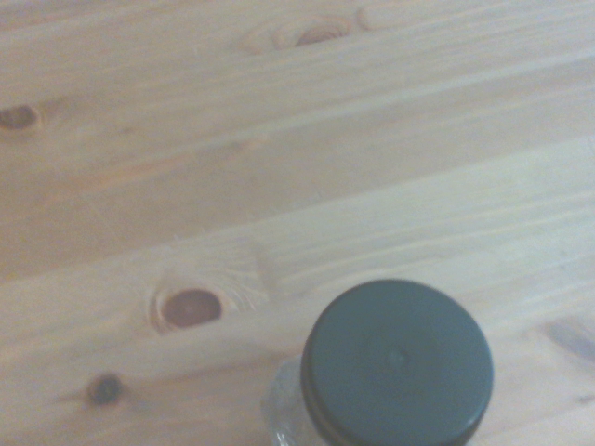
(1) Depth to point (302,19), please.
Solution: about 13.7 in
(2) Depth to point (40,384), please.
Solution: about 11.5 in
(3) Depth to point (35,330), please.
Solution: about 11.8 in
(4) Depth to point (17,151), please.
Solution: about 12.6 in
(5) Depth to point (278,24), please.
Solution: about 13.6 in
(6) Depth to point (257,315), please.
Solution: about 12.1 in
